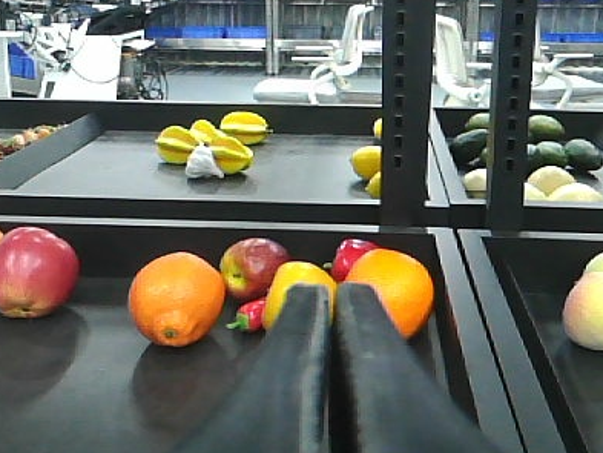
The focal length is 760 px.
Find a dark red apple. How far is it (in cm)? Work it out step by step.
Location: (249, 264)
Edge pixels: (230, 295), (268, 238)
Apparent span = √((268 - 230)² + (295 - 238)²) = 69 px
Actual span ≈ 7.4 cm
Depth = focal length × actual span / apparent span = 760 × 7.4 / 69 = 81.5 cm
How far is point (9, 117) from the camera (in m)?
1.713
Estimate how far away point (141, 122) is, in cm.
170.1
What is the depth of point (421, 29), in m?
0.865
